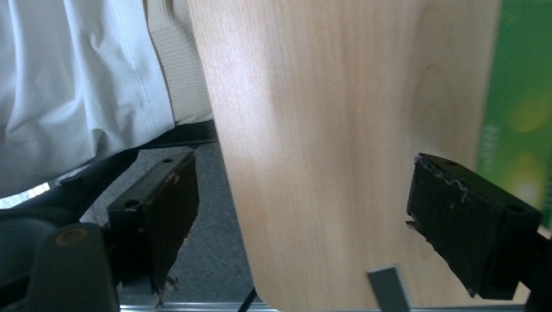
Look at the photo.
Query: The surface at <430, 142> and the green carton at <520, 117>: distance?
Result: 4.8 centimetres
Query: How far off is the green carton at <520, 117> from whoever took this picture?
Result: 15.8 centimetres
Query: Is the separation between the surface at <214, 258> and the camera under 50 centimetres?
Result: No
